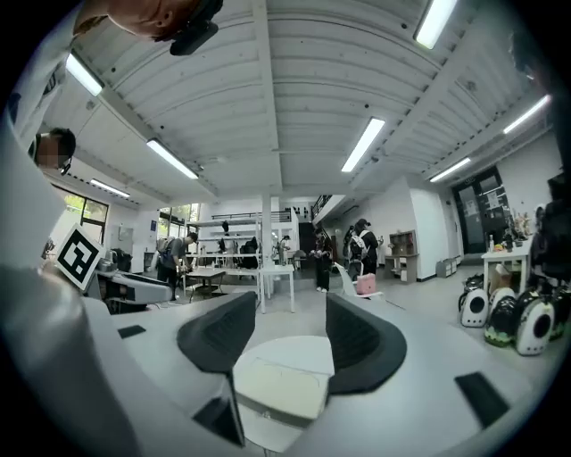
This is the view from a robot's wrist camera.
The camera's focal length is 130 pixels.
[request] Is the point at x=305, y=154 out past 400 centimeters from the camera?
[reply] no
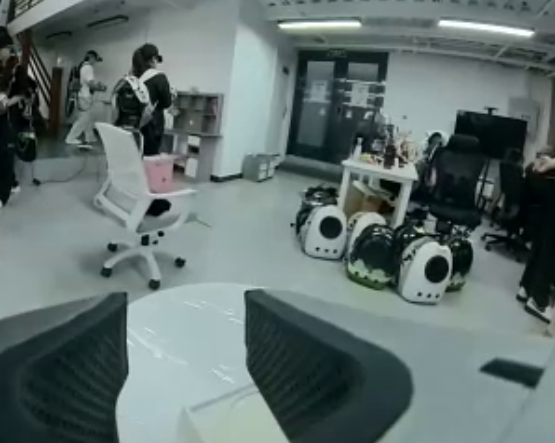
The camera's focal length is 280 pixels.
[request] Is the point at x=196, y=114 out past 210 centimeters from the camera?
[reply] yes
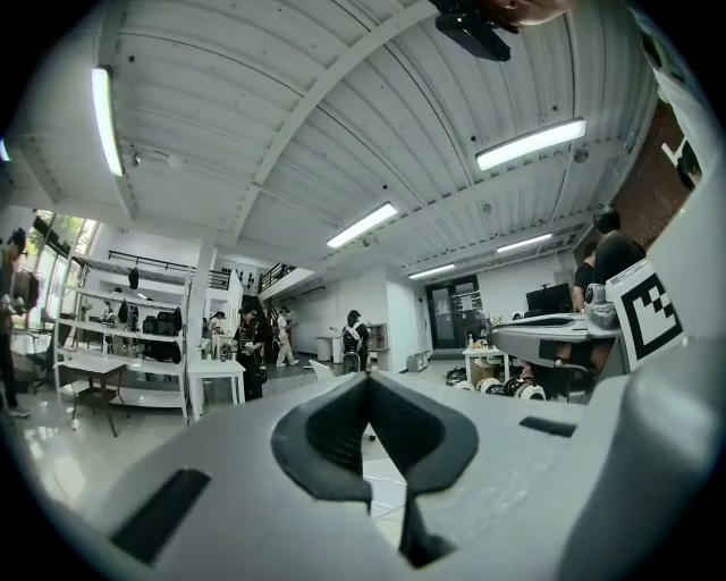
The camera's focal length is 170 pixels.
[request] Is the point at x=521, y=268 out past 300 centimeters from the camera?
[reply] yes
